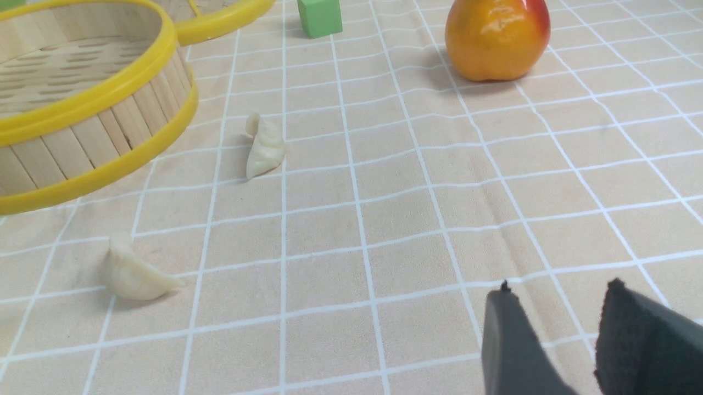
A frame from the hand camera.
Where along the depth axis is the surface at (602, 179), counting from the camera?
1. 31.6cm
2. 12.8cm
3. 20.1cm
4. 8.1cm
1.
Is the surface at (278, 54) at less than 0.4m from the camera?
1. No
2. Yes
1.
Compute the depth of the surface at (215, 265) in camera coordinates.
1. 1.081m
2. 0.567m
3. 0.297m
3.
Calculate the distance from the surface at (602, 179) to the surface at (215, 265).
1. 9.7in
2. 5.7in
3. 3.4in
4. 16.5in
1.
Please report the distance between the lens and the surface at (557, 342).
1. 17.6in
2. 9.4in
2.
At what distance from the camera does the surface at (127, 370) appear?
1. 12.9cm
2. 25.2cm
2.
